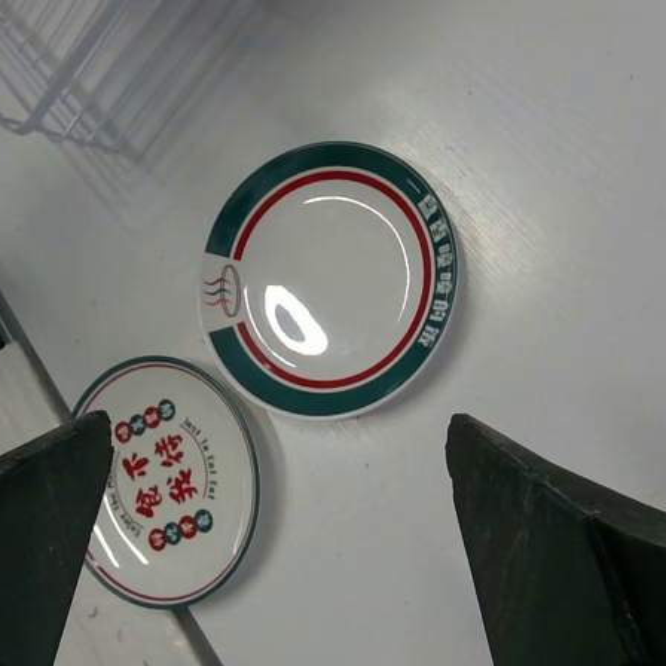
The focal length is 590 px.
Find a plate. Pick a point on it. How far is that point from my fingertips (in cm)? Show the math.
Where the fingertips would meet: pixel (276, 426), depth ≈ 14.9 cm
Plate: pixel (330, 274), depth ≈ 43.5 cm
Forward = object depth - fingertip depth = 43.5 - 14.9 = 28.6 cm
Right of the fingertips ≈ 3.0 cm
Down from the fingertips ≈ -7.7 cm
Straight-line distance = √(forward² + right² + down²) = √(28.6² + 3.0² + (-7.7)²) = 29.8 cm
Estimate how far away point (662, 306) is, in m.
0.34
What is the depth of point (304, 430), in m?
0.44
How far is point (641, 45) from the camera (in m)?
0.36
